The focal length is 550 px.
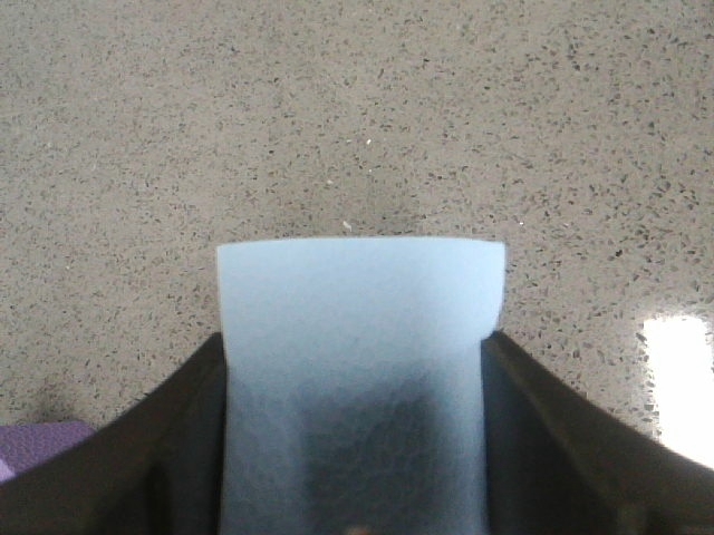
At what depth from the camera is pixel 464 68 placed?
0.867ft

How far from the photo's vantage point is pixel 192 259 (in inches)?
10.87

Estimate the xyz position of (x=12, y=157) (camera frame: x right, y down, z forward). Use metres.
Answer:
(-0.205, -0.051, 0.328)

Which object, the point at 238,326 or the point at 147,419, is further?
the point at 238,326

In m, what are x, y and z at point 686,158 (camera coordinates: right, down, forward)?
(0.135, -0.034, 0.226)

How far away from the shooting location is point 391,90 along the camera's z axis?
271mm

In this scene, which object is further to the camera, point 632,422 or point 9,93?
point 9,93

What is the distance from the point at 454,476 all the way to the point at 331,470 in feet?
0.074

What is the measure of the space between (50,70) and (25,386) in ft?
0.619

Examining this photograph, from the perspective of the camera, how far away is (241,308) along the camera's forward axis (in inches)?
3.97

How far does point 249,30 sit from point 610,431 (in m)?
0.287

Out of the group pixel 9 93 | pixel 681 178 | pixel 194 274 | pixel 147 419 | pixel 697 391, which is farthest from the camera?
pixel 9 93

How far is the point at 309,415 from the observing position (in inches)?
3.78

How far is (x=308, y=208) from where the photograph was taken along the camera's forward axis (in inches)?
10.48

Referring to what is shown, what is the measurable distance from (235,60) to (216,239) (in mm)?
102

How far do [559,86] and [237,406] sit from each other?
8.36 inches

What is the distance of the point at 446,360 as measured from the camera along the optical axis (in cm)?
10.1

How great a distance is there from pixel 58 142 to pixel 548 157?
0.271 meters

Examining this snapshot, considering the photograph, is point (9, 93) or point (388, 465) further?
point (9, 93)

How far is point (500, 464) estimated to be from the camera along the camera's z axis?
97 millimetres

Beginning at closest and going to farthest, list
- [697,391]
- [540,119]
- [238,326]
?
[238,326] → [697,391] → [540,119]

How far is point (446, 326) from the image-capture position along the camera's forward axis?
0.334ft

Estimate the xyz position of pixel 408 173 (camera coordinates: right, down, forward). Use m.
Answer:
(0.024, -0.033, 0.257)
